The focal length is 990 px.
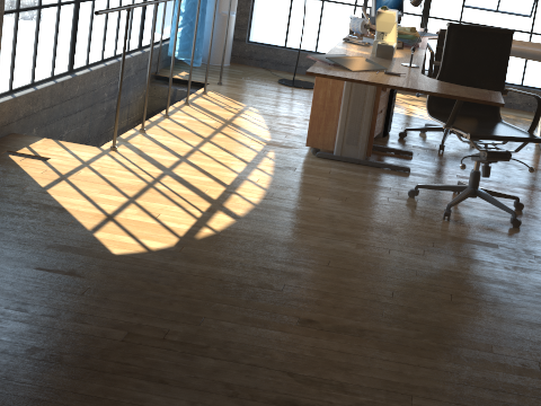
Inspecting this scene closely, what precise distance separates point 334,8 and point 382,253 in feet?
63.0

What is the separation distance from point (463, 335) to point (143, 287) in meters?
1.23

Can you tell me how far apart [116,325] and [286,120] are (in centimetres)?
402

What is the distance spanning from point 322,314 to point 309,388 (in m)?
0.63

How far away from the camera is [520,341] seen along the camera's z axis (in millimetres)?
3794

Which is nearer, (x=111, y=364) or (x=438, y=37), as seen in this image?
(x=111, y=364)

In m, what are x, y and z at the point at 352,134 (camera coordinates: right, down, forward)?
(0.51, -0.43, 6.22)

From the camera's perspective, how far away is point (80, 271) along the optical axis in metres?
3.92

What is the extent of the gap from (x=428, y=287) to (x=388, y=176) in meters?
1.88

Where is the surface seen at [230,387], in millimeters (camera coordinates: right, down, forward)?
(-120, 566, 3150)

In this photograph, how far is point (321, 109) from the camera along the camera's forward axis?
625 cm

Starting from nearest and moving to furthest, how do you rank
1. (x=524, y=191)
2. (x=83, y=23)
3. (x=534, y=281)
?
(x=534, y=281) → (x=524, y=191) → (x=83, y=23)

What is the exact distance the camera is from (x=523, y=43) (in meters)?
7.80

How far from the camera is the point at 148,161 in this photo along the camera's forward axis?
18.5 ft

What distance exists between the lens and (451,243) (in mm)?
4899

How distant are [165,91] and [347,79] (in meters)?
3.90

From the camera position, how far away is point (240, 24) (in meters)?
9.59

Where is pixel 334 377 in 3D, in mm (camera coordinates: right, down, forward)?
(211, 566, 3304)

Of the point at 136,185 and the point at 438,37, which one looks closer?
the point at 136,185

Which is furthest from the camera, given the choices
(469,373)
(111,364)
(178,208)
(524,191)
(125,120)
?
(125,120)

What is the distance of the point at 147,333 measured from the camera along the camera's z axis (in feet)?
11.3

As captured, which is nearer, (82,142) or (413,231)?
(413,231)

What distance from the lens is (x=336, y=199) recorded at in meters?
5.41
